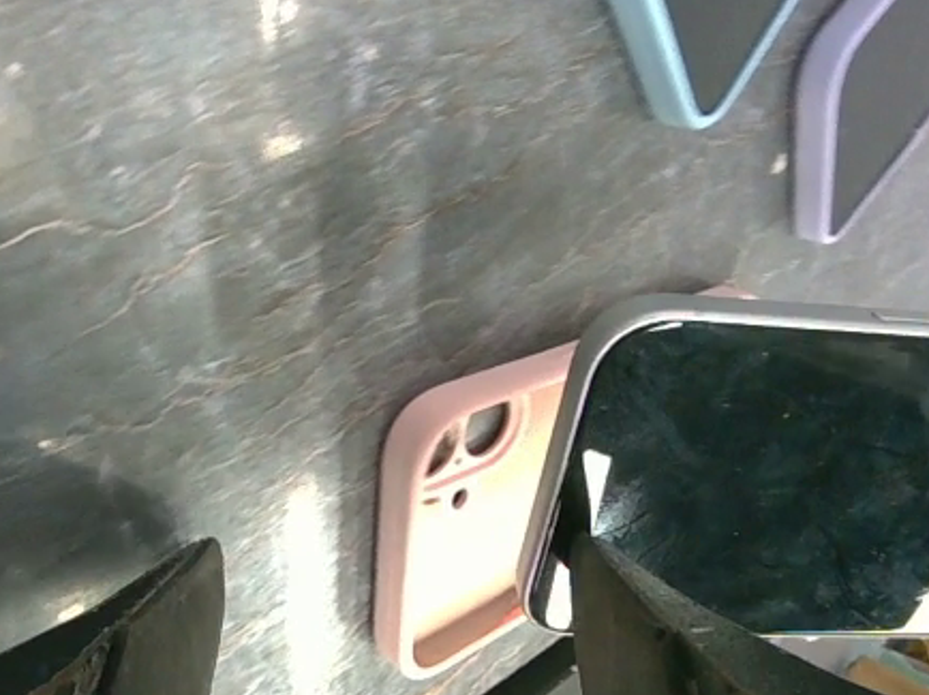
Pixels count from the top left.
If the camera panned left, would the phone at pixel <917, 22>'s distance from the centre of the view grow?
Yes
After spinning the image half a turn, is the lilac case at pixel <842, 37> on the right-hand side?
No
